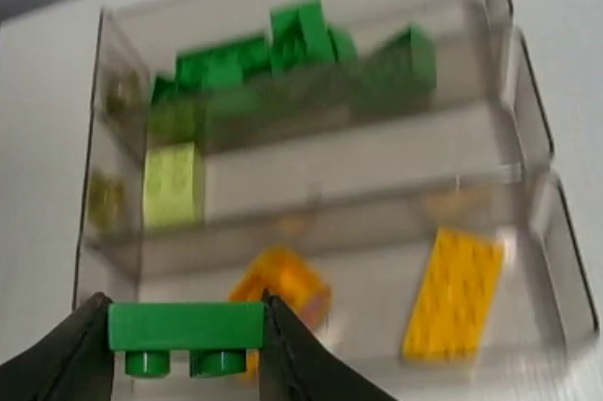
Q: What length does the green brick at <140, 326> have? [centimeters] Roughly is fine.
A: 3 centimetres
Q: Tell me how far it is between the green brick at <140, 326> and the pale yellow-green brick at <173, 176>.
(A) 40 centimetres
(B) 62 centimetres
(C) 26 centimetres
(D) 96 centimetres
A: C
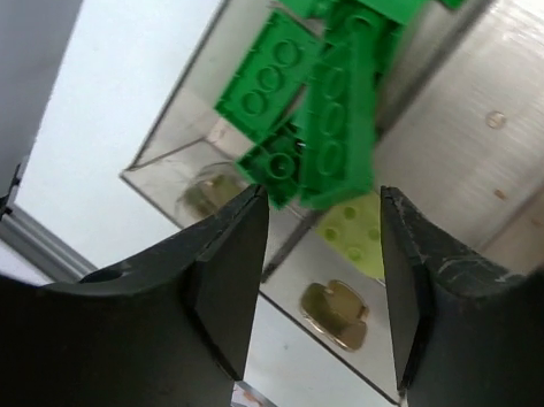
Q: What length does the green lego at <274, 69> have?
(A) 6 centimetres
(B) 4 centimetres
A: A
